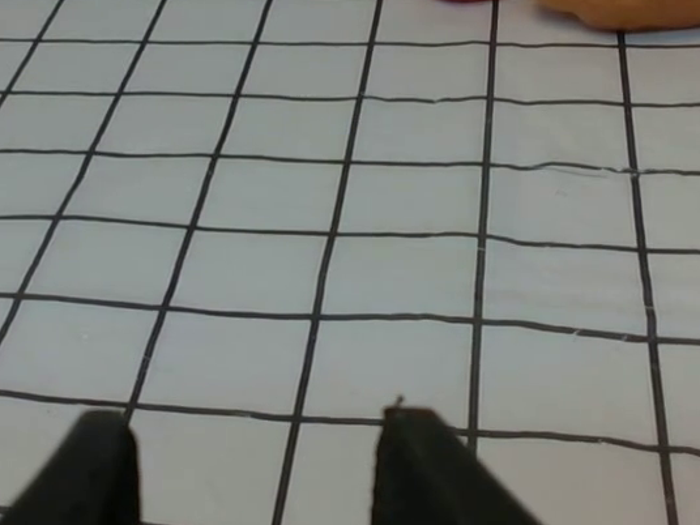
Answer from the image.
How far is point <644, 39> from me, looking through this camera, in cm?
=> 43.5
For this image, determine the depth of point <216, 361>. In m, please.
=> 0.327
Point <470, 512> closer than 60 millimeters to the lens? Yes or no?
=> no
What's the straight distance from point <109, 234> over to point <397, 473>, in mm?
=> 278
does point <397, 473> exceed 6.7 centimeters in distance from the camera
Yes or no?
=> yes
